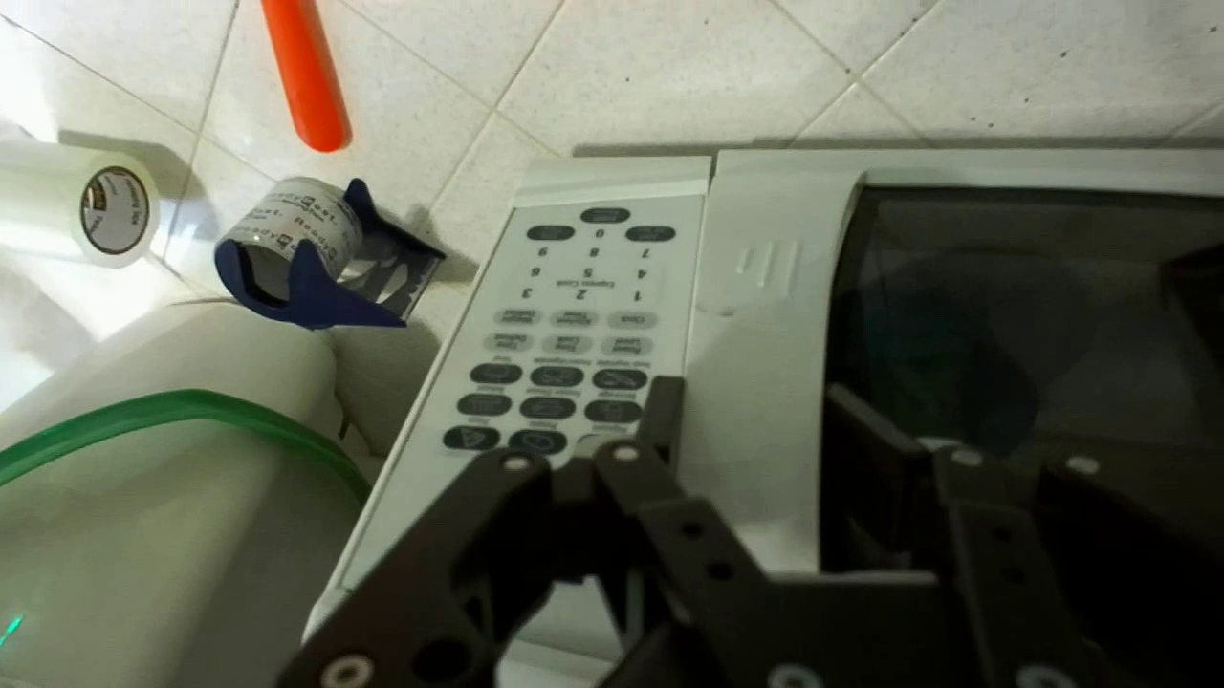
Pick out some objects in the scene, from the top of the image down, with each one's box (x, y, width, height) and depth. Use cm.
- orange plastic handle: [262, 0, 85, 152], 29.9 cm
- clear tape roll: [0, 140, 159, 128], 32.8 cm
- white microwave: [310, 150, 914, 516], 28.5 cm
- clear tape roll: [223, 178, 138, 122], 34.0 cm
- blue tape dispenser: [214, 178, 232, 151], 31.8 cm
- white rounded appliance: [0, 303, 361, 385], 32.0 cm
- green cable: [0, 389, 370, 114], 32.0 cm

